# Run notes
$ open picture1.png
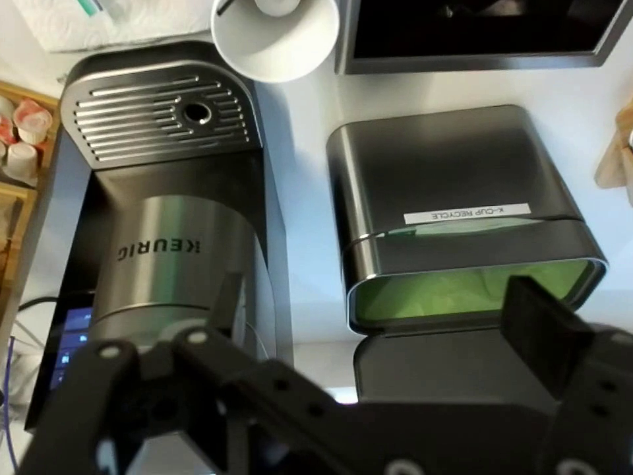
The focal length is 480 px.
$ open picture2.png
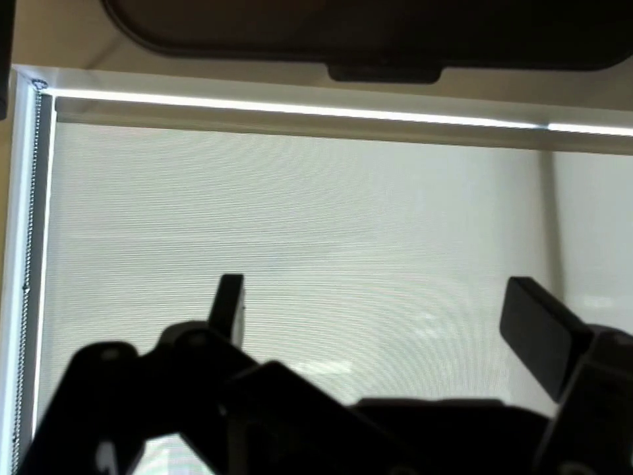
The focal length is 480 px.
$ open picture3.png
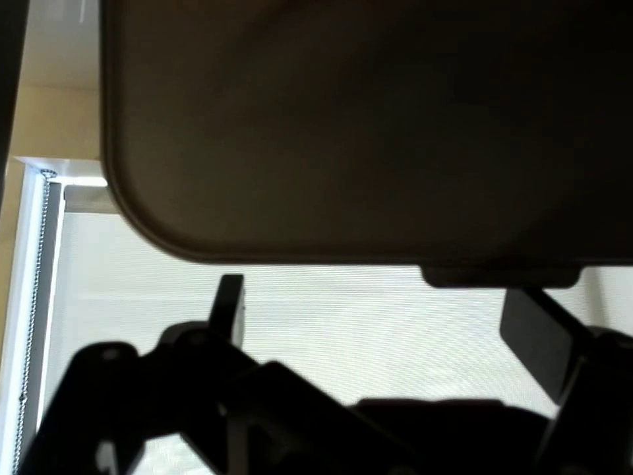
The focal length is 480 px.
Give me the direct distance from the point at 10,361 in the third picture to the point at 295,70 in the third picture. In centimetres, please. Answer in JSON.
{"estimate_cm": 61}

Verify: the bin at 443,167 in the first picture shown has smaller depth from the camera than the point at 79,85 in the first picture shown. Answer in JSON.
{"estimate": false}

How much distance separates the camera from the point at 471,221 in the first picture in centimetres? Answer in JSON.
{"estimate_cm": 39}

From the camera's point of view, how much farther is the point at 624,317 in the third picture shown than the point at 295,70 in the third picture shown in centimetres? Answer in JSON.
{"estimate_cm": 63}

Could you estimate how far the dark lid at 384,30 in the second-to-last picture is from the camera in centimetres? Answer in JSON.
{"estimate_cm": 19}

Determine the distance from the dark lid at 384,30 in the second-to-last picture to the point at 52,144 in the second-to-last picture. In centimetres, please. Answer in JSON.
{"estimate_cm": 67}

